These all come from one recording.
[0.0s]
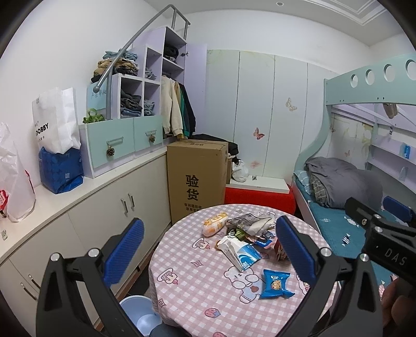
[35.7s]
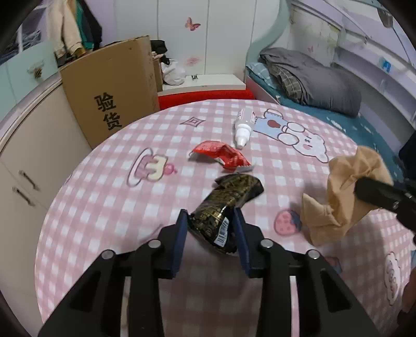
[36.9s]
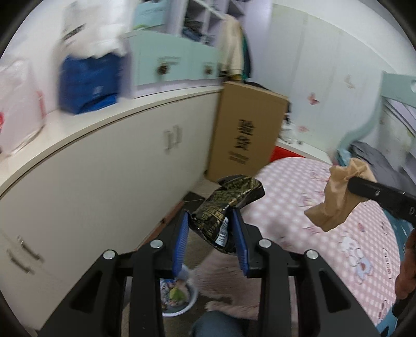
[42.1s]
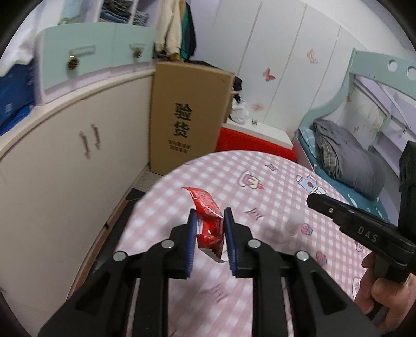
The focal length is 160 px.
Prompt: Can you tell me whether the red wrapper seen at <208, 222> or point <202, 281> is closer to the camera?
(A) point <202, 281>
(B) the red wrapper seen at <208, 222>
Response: (B) the red wrapper seen at <208, 222>

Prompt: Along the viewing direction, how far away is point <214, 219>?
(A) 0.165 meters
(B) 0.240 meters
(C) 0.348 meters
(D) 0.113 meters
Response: (D) 0.113 meters

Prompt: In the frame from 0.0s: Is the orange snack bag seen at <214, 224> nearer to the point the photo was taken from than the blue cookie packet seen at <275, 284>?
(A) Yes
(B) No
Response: (B) No

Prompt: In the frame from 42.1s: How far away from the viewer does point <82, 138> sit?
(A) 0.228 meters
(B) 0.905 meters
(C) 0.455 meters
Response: (C) 0.455 meters

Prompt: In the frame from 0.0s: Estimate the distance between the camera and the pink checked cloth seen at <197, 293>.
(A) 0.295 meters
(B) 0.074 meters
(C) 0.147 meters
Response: (A) 0.295 meters

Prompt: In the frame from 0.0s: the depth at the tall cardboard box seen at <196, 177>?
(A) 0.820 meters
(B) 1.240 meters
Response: (B) 1.240 meters

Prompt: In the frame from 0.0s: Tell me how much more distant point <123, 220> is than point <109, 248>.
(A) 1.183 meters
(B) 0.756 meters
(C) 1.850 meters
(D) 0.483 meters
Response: (B) 0.756 meters

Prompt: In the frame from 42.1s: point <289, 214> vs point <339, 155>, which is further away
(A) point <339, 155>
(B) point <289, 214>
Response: (A) point <339, 155>

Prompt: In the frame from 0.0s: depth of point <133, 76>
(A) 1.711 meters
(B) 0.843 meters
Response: (B) 0.843 meters

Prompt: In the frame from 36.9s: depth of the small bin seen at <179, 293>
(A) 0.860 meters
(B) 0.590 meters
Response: (B) 0.590 meters

